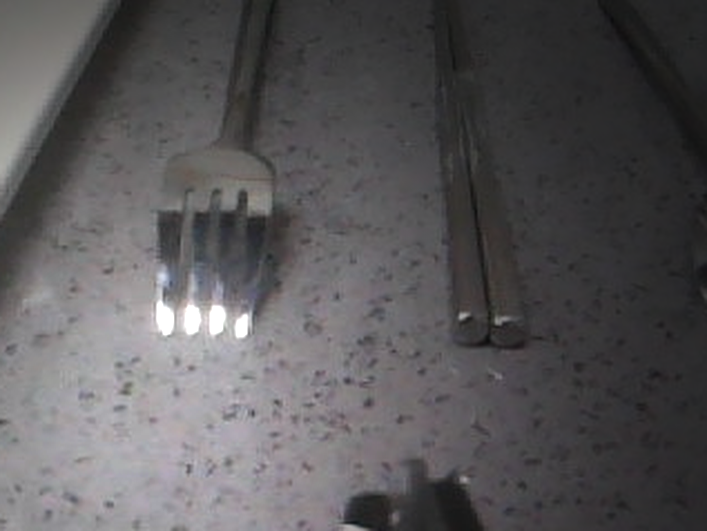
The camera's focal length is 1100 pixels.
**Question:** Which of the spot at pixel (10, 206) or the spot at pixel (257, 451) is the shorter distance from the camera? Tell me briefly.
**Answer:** The spot at pixel (257, 451), I think.

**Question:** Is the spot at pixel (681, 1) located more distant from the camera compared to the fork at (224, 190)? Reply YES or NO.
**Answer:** YES

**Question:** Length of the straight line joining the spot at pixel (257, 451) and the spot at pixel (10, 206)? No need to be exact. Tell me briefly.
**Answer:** Approximately 4 inches.

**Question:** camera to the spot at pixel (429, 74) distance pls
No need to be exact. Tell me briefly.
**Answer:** Maybe 12 inches.

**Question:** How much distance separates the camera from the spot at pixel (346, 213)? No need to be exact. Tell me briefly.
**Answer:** About 10 inches.

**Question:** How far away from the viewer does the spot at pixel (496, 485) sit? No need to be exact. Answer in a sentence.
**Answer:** The depth is 7 inches.

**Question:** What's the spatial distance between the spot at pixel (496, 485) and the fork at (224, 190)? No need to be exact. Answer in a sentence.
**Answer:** They're about 3 inches apart.

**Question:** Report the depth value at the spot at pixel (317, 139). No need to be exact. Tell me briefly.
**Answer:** About 11 inches.

